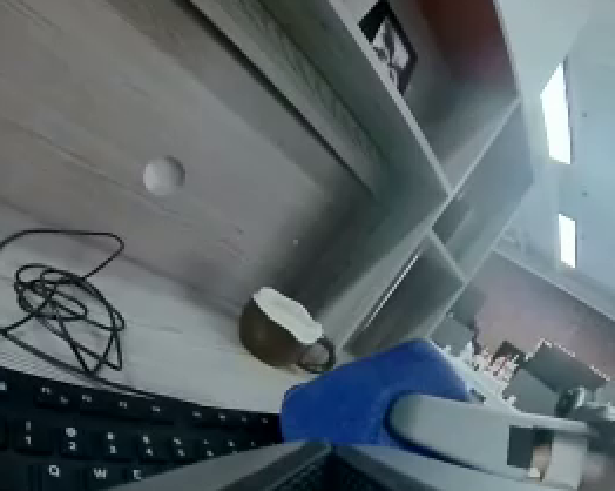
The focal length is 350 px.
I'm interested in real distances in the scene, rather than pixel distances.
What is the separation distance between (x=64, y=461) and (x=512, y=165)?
812mm

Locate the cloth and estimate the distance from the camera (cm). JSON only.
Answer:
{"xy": [367, 388], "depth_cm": 18.4}

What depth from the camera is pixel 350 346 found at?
76.3 centimetres

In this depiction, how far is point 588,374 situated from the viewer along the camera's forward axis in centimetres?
186.7

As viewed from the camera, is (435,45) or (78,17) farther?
(435,45)

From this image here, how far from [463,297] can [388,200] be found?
2.394 m

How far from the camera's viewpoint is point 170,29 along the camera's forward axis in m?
0.330

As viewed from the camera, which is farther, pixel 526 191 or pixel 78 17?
pixel 526 191

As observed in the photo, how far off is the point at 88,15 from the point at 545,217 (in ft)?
14.418

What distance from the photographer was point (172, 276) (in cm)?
46.0

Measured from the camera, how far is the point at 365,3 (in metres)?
0.297

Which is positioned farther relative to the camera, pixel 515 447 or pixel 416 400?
pixel 416 400

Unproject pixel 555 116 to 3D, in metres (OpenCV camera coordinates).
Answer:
(1.503, -0.825, 1.847)

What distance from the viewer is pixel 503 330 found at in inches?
166.45

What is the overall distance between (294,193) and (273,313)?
19.1 cm

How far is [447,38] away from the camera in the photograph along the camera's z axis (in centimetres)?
49.4

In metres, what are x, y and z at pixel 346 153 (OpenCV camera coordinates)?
(0.056, -0.136, 0.514)

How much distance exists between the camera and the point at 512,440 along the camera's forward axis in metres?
0.136

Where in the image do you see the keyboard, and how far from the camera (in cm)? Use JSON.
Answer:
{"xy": [52, 438], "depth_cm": 11.7}
